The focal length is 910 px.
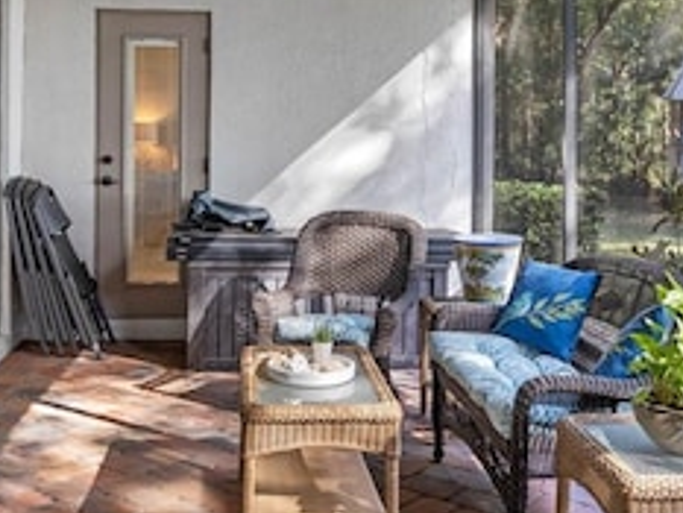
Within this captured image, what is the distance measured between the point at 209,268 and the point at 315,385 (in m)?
2.29

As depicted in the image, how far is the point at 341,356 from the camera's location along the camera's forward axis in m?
3.43

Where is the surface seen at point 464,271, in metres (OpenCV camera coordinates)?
(0.60, 0.05, 4.52)

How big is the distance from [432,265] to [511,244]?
0.78 meters

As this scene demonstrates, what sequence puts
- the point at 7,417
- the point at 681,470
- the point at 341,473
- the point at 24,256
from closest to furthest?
the point at 681,470, the point at 341,473, the point at 7,417, the point at 24,256

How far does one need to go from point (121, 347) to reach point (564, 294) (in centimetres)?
307

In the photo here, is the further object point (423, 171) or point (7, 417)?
point (423, 171)

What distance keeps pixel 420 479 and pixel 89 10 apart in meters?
3.61

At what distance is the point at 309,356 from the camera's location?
326cm

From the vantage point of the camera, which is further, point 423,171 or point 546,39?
point 423,171

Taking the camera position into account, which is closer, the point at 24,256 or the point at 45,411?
the point at 45,411

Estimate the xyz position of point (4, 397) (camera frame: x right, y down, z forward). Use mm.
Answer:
(-1666, 673, 4589)

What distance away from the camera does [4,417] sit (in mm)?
4281

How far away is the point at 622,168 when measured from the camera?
4.03 meters

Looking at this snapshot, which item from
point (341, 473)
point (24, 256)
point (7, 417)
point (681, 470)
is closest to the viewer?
point (681, 470)

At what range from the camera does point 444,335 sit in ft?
12.5

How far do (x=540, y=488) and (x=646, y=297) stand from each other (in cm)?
87

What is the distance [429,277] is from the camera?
535 cm

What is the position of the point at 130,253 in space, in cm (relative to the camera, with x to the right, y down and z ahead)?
(-135, -4, 583)

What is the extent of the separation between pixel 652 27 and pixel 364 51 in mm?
2424

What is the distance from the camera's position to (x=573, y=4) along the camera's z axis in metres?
4.50

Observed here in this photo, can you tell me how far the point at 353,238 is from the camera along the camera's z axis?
4.90m

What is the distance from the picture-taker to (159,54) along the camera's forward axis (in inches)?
224
